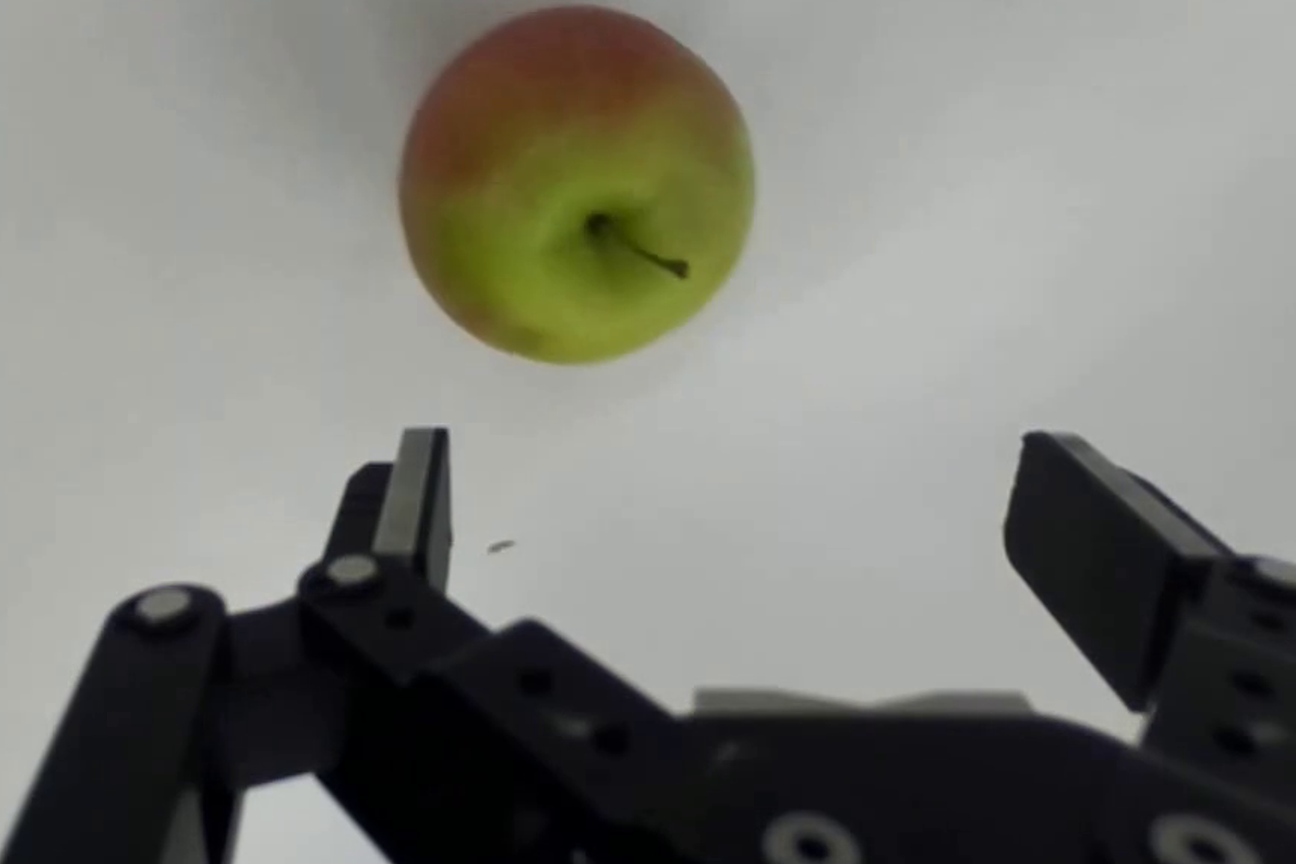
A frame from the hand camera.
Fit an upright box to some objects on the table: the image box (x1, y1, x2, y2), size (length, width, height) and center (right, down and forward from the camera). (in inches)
1. red and green apple: [399, 6, 754, 364], [2.3, 2.1, 2.5], [-0.7, -2.1, 7.6] in

